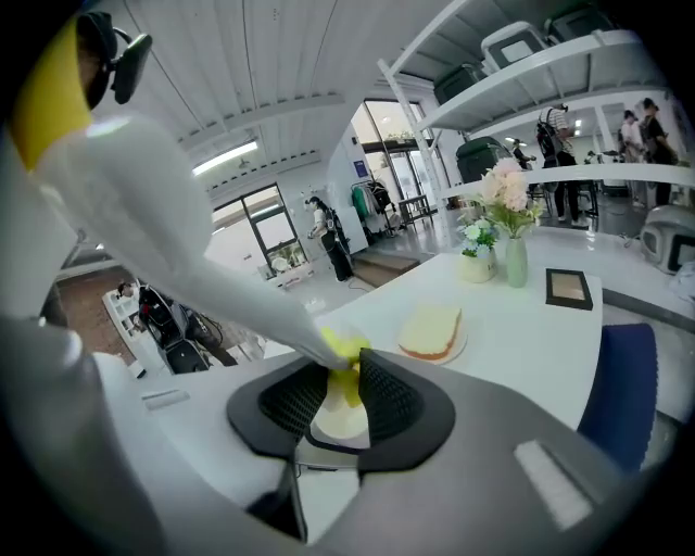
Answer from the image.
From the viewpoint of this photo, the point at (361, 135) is 3.83 metres away.
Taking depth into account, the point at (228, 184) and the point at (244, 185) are 0.37 metres apart.
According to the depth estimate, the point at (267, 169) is 3.11 metres from the camera.
